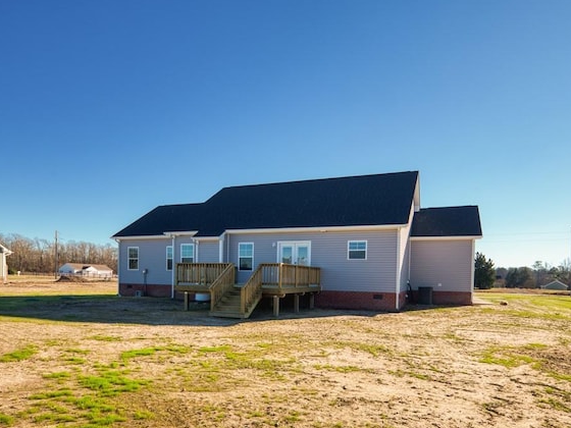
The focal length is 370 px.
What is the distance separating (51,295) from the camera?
23.8 meters

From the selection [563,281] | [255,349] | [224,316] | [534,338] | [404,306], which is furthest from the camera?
[563,281]

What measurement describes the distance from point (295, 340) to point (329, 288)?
8265 mm

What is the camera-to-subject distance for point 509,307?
63.0ft

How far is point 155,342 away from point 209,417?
17.2 ft

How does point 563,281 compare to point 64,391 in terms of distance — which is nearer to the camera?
point 64,391

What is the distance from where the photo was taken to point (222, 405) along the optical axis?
5.32 meters

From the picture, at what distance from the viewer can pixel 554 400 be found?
5788 mm

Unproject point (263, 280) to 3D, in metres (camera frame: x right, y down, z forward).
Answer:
(-0.94, 2.89, 16.01)

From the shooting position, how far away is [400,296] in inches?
693

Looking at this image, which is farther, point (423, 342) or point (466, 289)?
point (466, 289)

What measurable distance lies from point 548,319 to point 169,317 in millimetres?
15269

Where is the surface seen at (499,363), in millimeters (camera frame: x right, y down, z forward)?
(4636, 3243, 8051)

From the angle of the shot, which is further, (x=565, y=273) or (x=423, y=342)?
(x=565, y=273)

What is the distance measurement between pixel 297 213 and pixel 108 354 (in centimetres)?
1302

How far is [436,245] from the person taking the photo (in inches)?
798

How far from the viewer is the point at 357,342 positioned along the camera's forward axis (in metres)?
10.0

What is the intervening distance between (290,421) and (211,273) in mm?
12081

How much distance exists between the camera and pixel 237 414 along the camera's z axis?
16.4 ft

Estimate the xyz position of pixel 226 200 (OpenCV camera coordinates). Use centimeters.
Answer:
(-386, -90, 2430)

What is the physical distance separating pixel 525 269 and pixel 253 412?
6660 cm

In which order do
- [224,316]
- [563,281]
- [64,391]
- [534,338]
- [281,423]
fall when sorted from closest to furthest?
[281,423], [64,391], [534,338], [224,316], [563,281]

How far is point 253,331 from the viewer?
1175 cm
